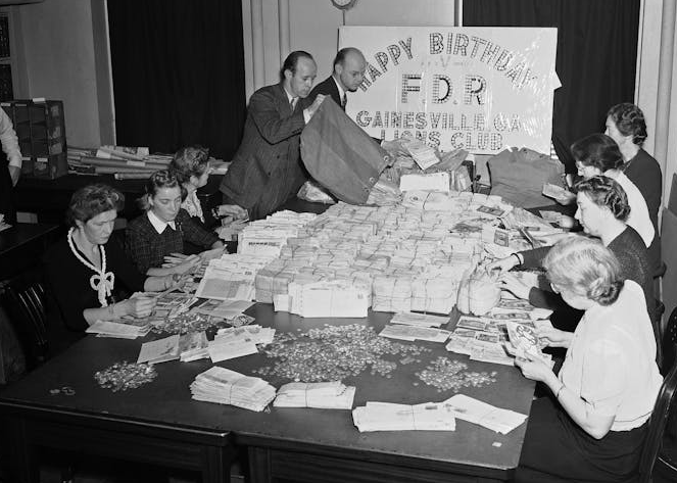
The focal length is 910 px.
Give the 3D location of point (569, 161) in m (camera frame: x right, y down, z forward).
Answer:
(1.89, -0.65, 7.40)

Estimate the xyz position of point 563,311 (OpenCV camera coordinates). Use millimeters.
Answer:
(1143, 358, 4595)

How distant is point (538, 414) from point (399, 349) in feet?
2.15

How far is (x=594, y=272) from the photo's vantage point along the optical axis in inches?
134

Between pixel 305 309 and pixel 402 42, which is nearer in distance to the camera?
pixel 305 309

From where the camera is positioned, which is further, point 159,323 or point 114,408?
point 159,323

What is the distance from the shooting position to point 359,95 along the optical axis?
8.28m

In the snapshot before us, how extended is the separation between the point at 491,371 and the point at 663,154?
4.54 metres

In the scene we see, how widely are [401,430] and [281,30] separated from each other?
18.9ft

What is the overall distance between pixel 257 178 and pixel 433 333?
2.78 meters

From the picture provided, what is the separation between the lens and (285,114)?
6548 millimetres

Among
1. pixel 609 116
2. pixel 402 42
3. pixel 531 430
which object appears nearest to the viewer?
pixel 531 430

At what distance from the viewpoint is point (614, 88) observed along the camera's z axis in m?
7.68

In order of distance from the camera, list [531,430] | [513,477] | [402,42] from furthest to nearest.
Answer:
[402,42], [531,430], [513,477]

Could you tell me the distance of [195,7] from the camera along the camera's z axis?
8499mm

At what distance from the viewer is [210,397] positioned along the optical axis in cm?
361

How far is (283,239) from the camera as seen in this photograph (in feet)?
17.0

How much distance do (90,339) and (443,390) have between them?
1677 millimetres

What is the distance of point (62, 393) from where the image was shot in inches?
145

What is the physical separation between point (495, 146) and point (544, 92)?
628 mm

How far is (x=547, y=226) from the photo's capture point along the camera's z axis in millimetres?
5789

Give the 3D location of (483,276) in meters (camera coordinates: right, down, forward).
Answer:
(0.73, 0.17, 4.52)

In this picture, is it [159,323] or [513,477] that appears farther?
[159,323]
